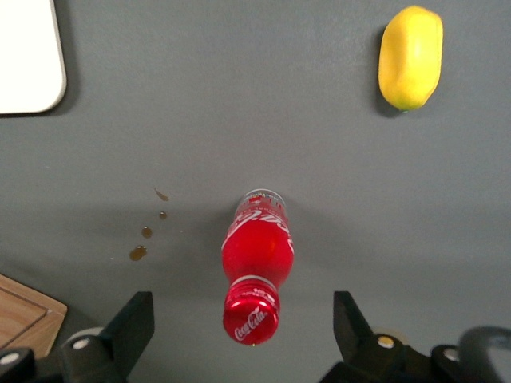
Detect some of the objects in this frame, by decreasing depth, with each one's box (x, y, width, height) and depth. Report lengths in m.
1. wooden board: [0, 274, 67, 84]; 0.317 m
2. white tray: [0, 0, 66, 113]; 0.297 m
3. yellow mango: [378, 6, 65, 105]; 0.246 m
4. red coca-cola bottle: [222, 189, 72, 156]; 0.186 m

